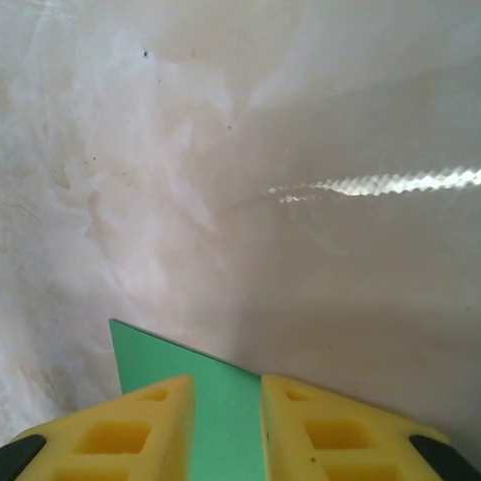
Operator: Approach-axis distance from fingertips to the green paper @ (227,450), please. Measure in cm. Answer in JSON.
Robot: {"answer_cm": 0.6}
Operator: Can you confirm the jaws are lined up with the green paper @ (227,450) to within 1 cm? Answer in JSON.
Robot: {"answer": false}
